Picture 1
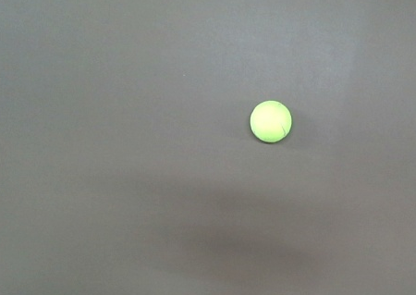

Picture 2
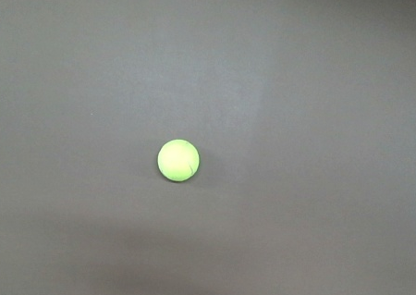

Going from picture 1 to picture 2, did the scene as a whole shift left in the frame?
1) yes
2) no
1)
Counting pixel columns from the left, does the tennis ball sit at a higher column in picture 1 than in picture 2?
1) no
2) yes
2)
